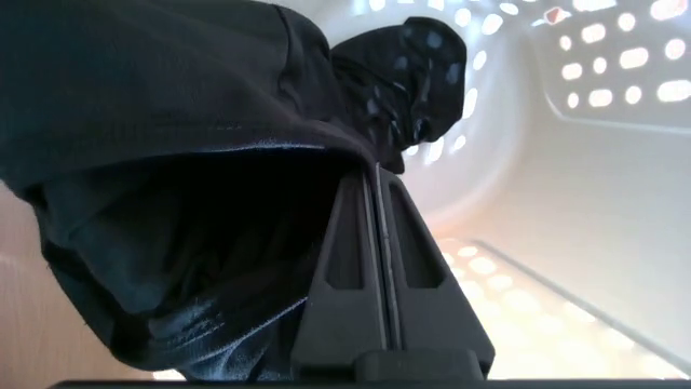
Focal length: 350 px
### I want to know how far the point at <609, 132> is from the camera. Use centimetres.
33.9 centimetres.

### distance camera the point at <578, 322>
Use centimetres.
25.7 centimetres.

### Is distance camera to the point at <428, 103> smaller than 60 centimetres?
Yep.

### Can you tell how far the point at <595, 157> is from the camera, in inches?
13.6 inches.

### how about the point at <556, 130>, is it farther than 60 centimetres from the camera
Nope.

